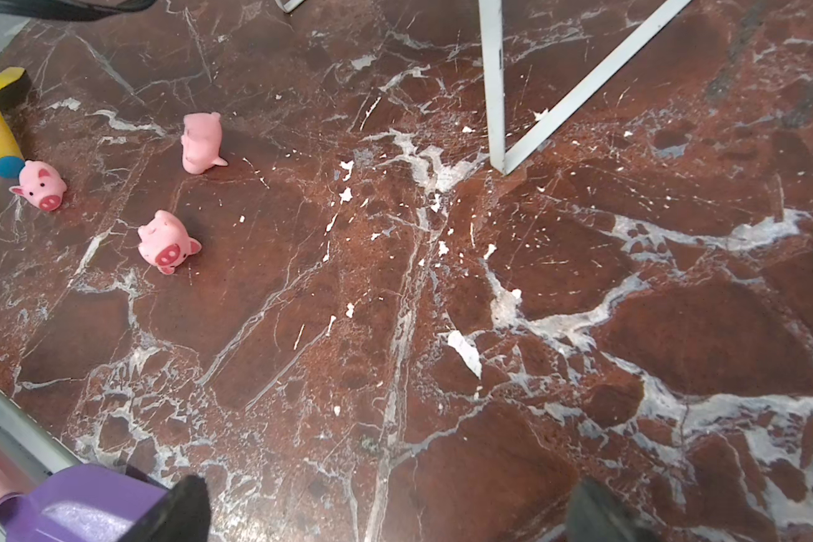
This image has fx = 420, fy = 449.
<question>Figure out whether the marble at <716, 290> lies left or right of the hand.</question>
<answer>right</answer>
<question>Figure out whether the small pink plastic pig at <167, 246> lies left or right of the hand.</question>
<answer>left</answer>
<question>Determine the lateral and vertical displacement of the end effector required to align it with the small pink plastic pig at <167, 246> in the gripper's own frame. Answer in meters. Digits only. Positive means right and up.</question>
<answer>(-0.144, -0.037)</answer>
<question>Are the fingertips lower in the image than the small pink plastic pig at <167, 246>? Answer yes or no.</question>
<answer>yes</answer>
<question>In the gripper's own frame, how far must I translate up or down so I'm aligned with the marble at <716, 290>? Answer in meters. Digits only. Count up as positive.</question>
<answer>-0.022</answer>
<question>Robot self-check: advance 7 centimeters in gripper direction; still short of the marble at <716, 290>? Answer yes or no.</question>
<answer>yes</answer>
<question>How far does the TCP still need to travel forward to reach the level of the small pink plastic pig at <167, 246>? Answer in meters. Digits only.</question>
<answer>0.200</answer>
